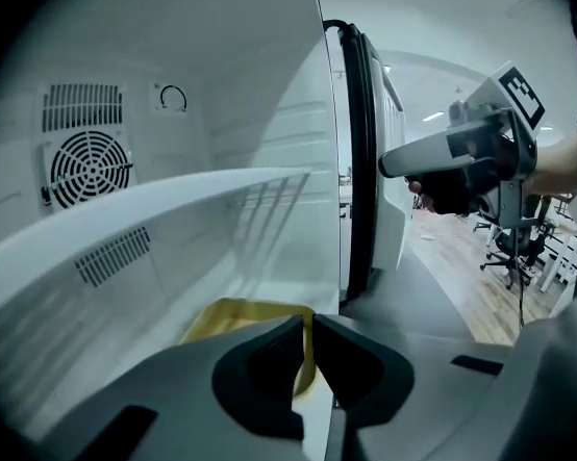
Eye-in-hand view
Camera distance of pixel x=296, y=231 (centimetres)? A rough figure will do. 25 centimetres
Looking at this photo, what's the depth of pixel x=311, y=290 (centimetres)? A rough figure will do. 28 centimetres
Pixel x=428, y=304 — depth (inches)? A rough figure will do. 10 inches
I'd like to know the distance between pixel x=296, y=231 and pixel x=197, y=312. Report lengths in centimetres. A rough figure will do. 21 centimetres
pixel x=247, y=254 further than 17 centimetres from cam yes
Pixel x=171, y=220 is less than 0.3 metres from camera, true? yes
